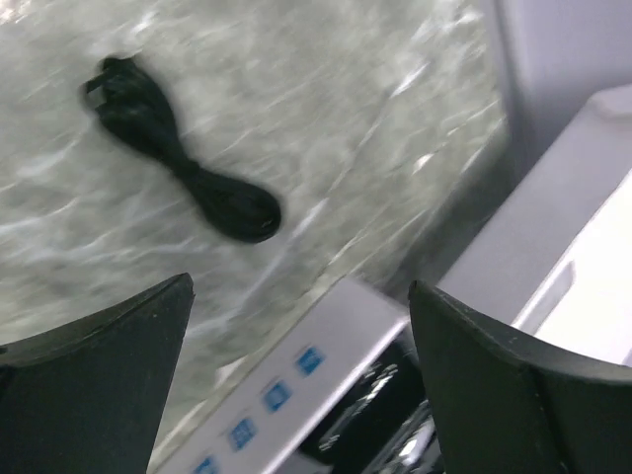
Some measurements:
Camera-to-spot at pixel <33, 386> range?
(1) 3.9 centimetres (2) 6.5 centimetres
(2)

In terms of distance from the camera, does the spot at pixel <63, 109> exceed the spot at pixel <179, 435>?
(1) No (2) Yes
(1)

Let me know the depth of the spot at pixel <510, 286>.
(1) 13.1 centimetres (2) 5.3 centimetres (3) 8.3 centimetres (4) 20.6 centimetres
(4)

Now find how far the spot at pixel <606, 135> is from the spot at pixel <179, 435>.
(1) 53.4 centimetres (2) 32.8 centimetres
(2)

